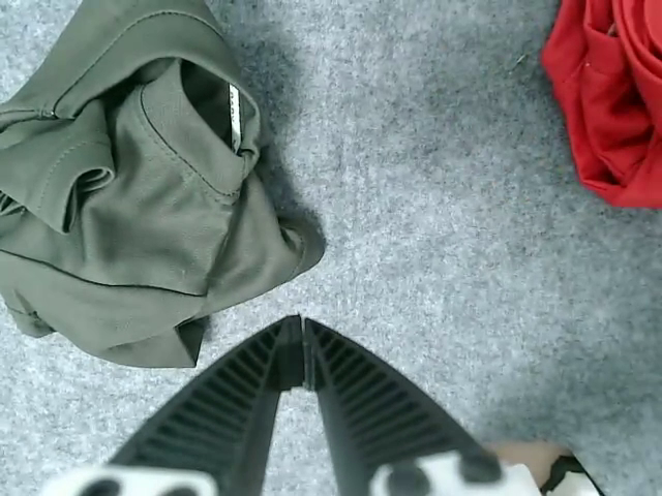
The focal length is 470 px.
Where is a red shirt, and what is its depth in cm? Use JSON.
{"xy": [605, 103], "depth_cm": 18.3}
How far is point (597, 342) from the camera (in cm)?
23.3
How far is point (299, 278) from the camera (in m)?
0.240
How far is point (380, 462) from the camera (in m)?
0.080
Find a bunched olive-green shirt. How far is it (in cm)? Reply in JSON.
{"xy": [136, 196], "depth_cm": 18.7}
